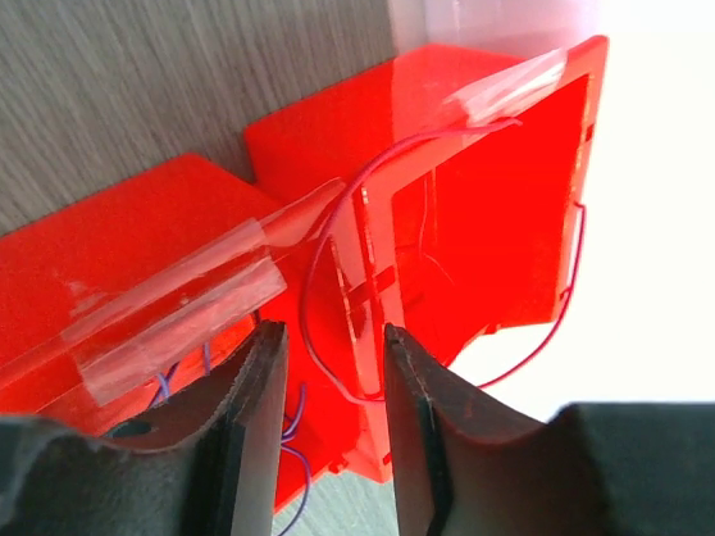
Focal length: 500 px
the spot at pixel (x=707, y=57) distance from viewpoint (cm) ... 17
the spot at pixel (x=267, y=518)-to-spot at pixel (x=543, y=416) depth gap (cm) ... 27
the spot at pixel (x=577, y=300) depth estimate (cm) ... 28
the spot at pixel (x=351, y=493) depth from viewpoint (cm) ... 36
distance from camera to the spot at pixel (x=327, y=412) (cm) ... 22
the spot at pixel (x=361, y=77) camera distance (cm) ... 21
